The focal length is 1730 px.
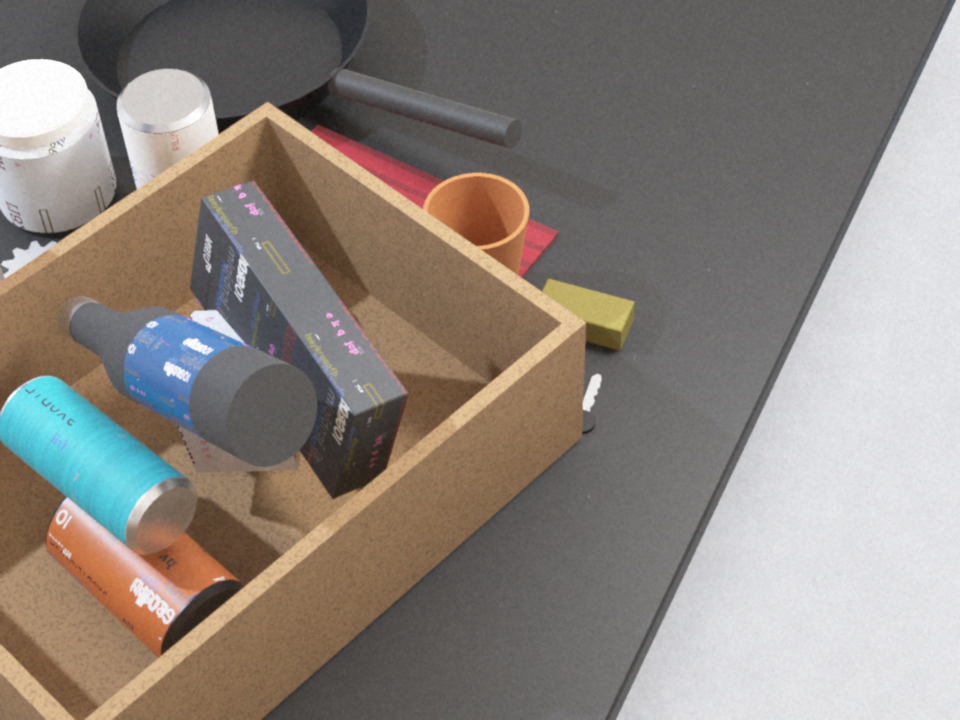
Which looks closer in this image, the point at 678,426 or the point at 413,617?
the point at 413,617

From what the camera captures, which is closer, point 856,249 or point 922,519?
point 922,519

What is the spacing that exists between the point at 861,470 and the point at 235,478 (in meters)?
0.956

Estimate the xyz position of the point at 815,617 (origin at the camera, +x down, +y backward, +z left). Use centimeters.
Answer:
(26.7, -179.8, -34.8)

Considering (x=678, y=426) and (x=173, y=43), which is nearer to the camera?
(x=678, y=426)

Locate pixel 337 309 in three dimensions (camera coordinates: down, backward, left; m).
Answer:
(-0.030, -1.045, 0.086)

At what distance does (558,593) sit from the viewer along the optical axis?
1102 millimetres

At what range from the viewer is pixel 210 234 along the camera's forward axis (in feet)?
3.562

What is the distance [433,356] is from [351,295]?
8.4 centimetres

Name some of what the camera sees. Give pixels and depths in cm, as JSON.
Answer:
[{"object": "bottle", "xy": [199, 378], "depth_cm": 97.3}, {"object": "key", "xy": [589, 404], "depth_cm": 119.4}]

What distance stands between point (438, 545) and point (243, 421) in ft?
0.650

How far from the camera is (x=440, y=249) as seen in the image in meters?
1.142

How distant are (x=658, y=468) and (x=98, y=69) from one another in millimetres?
571

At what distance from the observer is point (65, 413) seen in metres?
1.048

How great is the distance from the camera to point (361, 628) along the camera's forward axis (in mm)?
1083

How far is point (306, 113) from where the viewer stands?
138.8 centimetres

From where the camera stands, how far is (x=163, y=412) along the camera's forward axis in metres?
1.011

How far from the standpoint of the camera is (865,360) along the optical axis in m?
2.012
